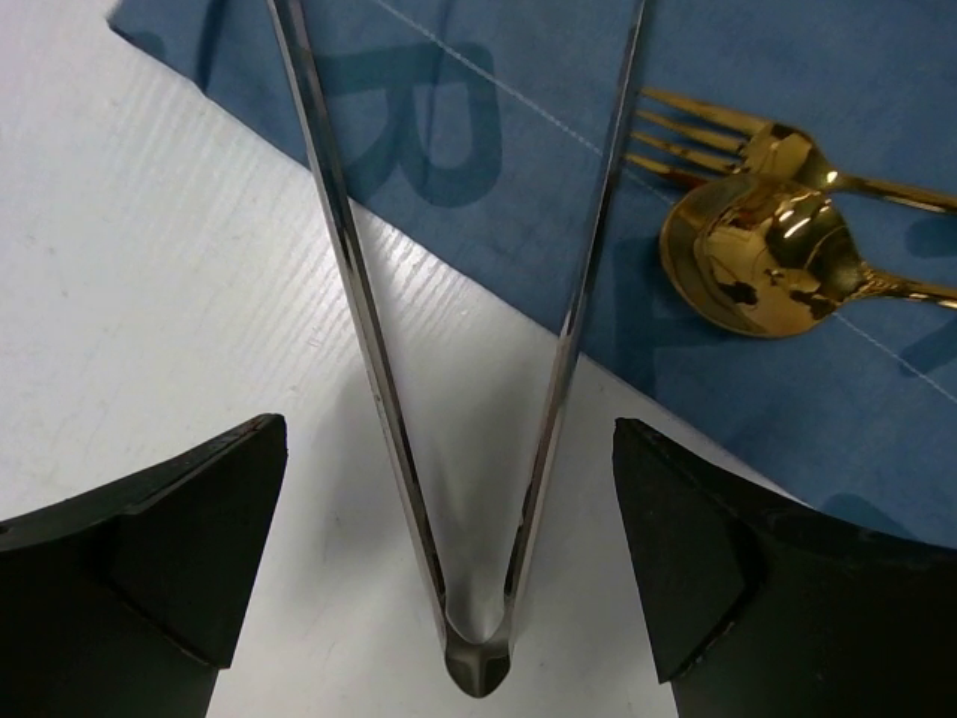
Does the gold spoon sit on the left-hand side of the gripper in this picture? no
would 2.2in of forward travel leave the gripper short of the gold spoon no
